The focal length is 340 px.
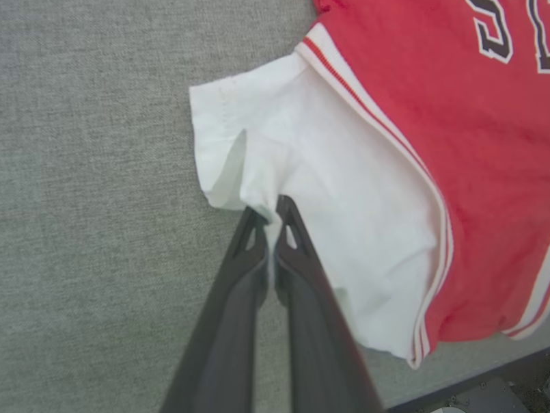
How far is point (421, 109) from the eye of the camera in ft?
0.510

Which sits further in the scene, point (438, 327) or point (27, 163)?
point (438, 327)

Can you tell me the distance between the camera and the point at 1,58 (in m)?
0.113

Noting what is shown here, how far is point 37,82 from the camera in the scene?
116mm

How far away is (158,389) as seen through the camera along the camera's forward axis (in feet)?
0.439

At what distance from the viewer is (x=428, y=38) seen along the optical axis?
0.155 m

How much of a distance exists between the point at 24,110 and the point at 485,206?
20.4cm

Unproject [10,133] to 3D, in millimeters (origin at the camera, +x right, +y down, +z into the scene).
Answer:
(-97, -26, 114)

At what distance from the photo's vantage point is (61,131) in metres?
0.119

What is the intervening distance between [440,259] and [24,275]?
0.560ft

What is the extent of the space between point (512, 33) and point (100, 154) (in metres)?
0.208

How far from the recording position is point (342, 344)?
6.7 centimetres

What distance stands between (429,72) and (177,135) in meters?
0.119

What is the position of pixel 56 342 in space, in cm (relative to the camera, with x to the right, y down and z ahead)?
(-8.1, 5.1, 12.2)

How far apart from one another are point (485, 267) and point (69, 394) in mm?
187

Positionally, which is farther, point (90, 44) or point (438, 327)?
point (438, 327)

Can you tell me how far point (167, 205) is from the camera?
13.0 centimetres

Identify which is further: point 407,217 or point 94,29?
point 407,217

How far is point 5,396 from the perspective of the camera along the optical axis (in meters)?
0.118

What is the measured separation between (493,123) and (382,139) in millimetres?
62

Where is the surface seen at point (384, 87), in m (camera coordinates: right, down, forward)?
(0.050, -0.054, 0.151)
